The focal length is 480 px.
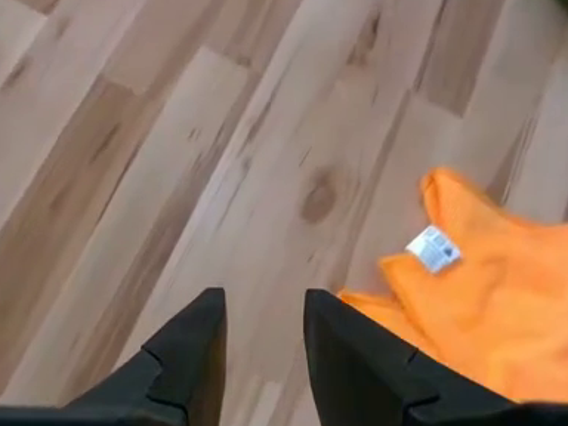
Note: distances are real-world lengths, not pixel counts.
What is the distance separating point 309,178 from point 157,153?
9.4 cm

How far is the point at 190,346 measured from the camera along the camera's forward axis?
0.072 m

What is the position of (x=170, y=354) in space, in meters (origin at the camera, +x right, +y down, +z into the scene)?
(-0.017, 0.021, 0.070)

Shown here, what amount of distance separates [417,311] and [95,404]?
9.36 inches

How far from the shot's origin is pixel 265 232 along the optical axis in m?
0.284

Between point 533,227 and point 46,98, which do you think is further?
point 533,227

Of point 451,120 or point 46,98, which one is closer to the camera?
point 46,98

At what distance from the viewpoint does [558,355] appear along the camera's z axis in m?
0.269

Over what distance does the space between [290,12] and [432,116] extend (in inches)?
4.62

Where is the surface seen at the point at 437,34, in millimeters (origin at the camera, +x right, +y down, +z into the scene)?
(105, -125, 354)

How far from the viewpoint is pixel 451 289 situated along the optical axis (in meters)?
0.283

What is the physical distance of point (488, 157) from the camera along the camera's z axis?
34.0 centimetres

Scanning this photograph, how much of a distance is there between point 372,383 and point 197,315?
3.3 cm

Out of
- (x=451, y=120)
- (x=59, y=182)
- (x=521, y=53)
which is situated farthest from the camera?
(x=521, y=53)

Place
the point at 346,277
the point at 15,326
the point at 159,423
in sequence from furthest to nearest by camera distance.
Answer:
the point at 346,277, the point at 15,326, the point at 159,423

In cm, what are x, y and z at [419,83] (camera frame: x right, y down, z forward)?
(9.0, -8.7, 34.0)

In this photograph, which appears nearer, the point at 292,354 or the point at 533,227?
the point at 292,354

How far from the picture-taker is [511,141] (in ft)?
1.141

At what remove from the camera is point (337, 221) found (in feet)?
0.977

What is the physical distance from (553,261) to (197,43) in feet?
0.823

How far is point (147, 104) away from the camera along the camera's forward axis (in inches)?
11.13

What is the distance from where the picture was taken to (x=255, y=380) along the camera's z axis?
0.856 feet

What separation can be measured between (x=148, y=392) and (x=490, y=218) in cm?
28.1
